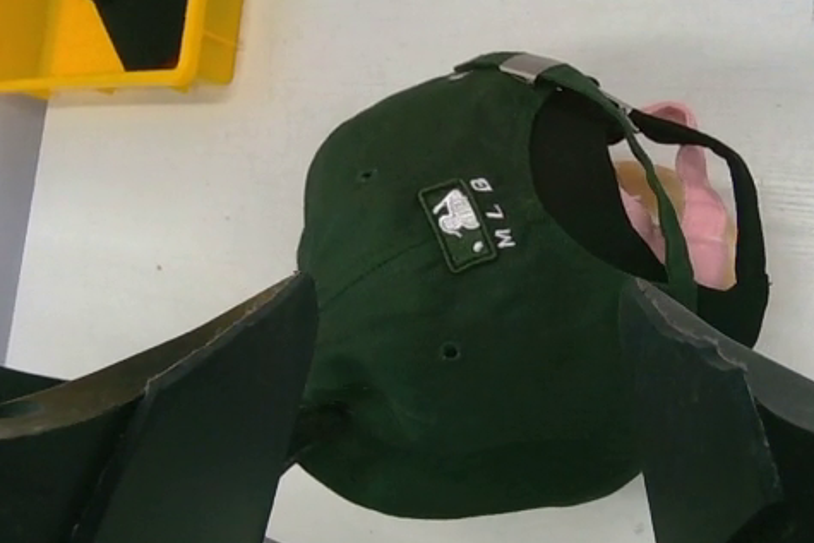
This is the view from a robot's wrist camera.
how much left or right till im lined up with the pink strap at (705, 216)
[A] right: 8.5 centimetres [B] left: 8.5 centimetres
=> [A] right: 8.5 centimetres
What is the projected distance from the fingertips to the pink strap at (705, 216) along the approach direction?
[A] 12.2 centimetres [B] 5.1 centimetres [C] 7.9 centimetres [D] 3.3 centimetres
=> [C] 7.9 centimetres
